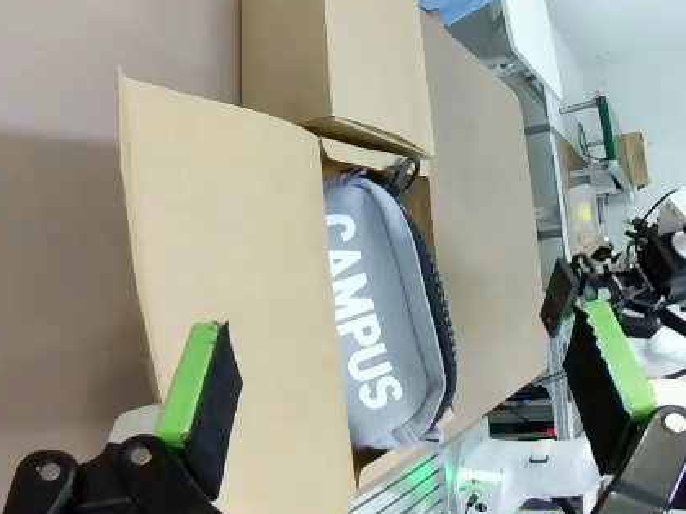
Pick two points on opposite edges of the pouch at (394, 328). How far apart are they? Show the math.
True size: about 19.0 cm
Opposite edges: (375, 181), (409, 445)
Apparent size = sqrt((409 - 375)^2 + (445 - 181)^2) = 266 px
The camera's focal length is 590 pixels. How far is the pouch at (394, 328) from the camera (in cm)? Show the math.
Depth = focal length * true size / apparent size = 590 * 19.0 / 266 = 42.1 cm
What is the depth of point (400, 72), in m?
0.520
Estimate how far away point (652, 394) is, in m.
0.100
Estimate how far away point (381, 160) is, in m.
0.463
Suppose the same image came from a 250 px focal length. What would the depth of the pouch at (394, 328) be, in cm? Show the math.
Depth = focal length * true size / apparent size = 250 * 19.0 / 266 = 17.9 cm
